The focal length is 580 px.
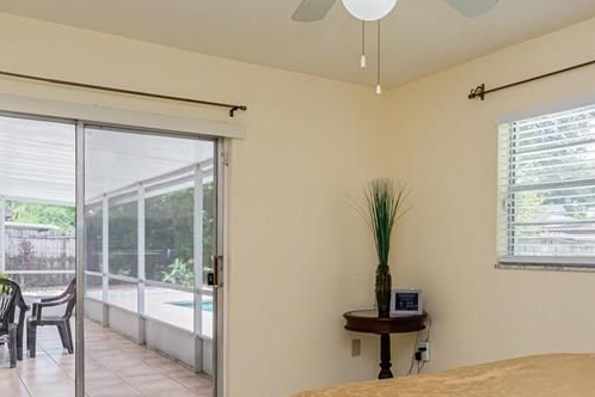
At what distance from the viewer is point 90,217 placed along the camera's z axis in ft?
11.7

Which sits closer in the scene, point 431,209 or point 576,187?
point 576,187

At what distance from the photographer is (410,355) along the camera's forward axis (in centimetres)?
419

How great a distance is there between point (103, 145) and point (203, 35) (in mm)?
894

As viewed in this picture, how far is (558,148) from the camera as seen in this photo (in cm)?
328

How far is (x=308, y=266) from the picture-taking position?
416 cm

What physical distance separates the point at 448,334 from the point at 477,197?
942 mm

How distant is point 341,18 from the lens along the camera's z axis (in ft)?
10.7

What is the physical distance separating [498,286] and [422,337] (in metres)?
0.81

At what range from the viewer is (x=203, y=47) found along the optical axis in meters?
3.79

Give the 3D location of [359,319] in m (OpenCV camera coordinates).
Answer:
(0.42, 0.82, 3.79)

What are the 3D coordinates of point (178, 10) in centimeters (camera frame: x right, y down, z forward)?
(-61, -96, 324)

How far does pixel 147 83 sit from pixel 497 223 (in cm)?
232

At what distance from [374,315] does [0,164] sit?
2.44 meters

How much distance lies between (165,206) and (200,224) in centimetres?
26

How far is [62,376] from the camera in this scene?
11.4 ft

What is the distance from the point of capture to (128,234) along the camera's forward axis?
12.1 feet

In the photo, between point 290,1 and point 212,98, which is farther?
point 212,98

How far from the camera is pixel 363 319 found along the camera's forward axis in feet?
12.3

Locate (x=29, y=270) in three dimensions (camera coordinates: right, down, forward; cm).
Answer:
(-152, 43, 342)
